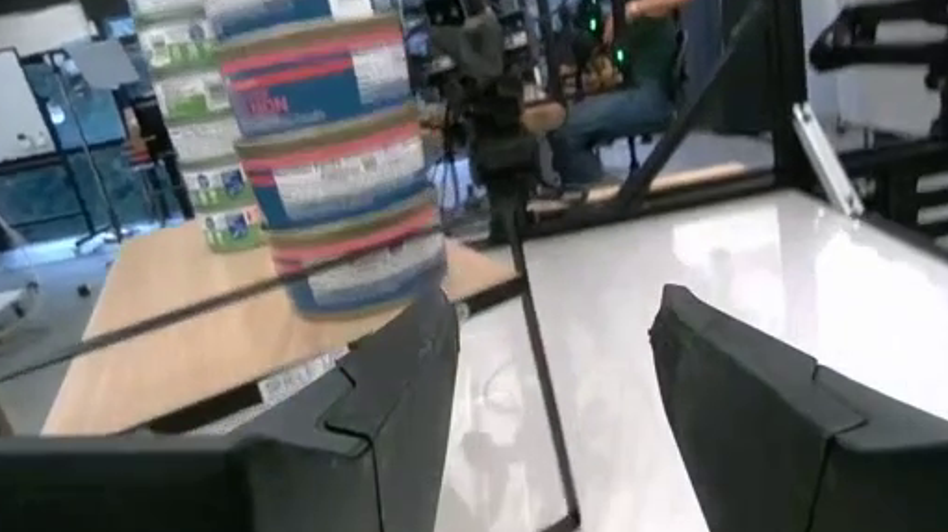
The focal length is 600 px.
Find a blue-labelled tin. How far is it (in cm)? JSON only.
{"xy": [316, 78], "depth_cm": 24.1}
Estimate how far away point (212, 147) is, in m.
0.401
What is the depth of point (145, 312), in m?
0.315
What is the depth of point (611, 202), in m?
0.767
